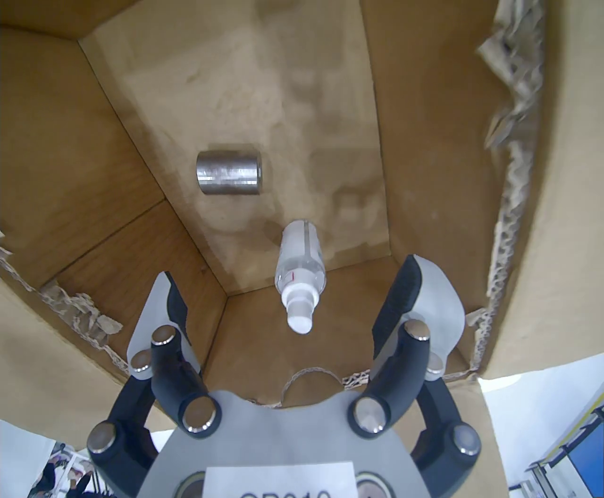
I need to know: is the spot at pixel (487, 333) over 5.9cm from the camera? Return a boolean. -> True
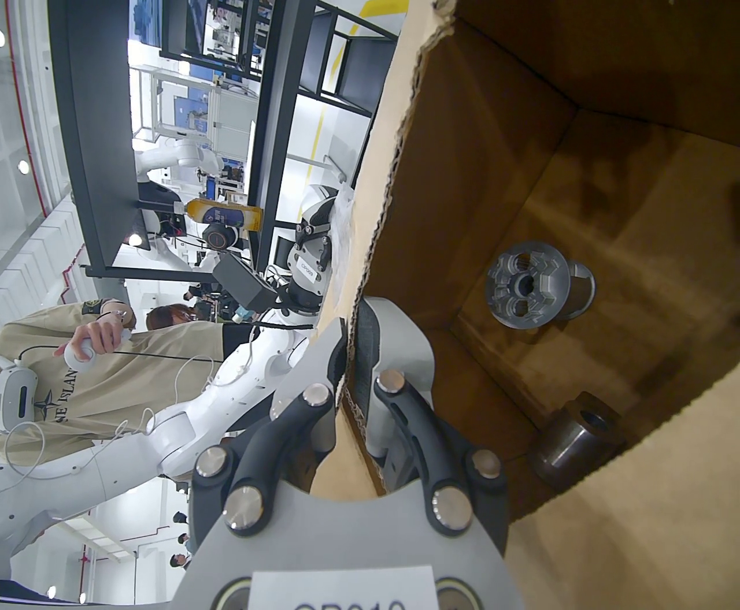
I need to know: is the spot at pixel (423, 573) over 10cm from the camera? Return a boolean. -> False
